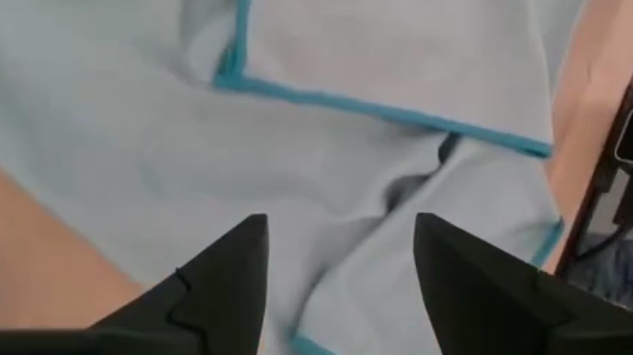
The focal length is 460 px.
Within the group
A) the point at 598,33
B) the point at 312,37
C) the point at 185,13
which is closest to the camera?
the point at 185,13

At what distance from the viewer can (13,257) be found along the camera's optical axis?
17.2 centimetres

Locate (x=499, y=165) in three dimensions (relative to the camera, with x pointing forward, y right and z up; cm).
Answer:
(27.3, 10.8, 0.7)

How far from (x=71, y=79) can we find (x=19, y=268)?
76 millimetres

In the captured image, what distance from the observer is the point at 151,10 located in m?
0.18

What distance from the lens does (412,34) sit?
8.74 inches

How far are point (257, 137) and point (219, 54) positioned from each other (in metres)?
0.04

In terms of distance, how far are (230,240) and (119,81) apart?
0.380 ft

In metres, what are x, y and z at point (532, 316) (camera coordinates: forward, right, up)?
(0.063, 0.029, -0.019)

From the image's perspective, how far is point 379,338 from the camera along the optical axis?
242mm

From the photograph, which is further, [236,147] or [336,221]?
[336,221]

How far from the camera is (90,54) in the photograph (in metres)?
0.17

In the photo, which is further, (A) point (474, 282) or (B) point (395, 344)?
(B) point (395, 344)

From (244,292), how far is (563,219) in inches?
12.47

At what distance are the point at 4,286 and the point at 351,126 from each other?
16.1cm

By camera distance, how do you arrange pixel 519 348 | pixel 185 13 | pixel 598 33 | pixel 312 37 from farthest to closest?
pixel 598 33
pixel 312 37
pixel 185 13
pixel 519 348

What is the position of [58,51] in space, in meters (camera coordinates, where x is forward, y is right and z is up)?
(0.163, -0.096, 0.047)

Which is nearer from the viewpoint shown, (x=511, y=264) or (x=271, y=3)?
(x=511, y=264)

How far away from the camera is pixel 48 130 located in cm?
16.4

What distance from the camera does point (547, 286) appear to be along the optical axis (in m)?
0.07

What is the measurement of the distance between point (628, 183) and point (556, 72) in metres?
0.13

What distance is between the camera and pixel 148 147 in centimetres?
18.3

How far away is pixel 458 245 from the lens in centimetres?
8.7
